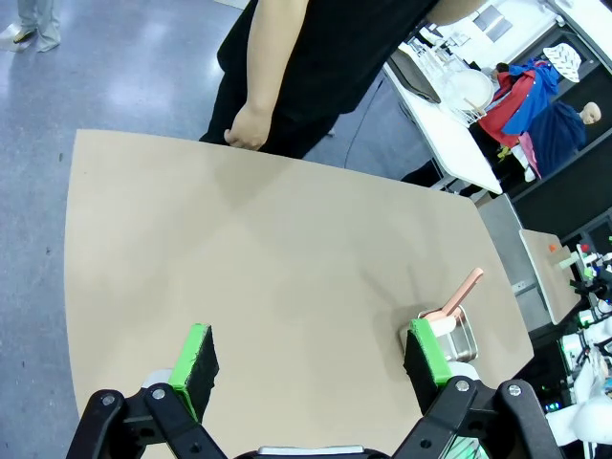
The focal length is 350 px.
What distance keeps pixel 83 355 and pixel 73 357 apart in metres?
0.01

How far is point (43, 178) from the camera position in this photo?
1.08 metres

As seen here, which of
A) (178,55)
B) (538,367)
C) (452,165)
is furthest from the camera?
(178,55)

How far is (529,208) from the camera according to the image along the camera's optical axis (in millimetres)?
4244

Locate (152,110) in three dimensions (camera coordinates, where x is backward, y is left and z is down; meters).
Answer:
(-1.561, 0.769, -0.628)

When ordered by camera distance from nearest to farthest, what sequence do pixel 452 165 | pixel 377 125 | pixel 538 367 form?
pixel 452 165 < pixel 538 367 < pixel 377 125

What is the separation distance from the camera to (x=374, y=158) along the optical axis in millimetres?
2559

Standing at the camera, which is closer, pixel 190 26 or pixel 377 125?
pixel 190 26

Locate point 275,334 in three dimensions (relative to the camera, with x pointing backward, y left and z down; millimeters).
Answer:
(-463, 40, 137)

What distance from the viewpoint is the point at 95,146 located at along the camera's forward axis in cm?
43.0

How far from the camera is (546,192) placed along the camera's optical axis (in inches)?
156.42

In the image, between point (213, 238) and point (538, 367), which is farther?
point (538, 367)

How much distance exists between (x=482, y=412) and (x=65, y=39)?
7.426 ft

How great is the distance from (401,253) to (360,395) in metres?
0.33

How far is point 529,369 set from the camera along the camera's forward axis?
1630 mm

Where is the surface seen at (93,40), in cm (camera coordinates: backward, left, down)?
(-152.9, 123.4, -113.2)

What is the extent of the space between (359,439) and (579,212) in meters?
4.74

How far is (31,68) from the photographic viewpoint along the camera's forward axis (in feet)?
3.97

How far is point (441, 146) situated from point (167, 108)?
1.33 m

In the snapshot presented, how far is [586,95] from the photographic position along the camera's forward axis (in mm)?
3136

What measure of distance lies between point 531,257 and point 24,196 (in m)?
2.47

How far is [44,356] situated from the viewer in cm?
83.0

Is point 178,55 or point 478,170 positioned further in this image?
point 178,55
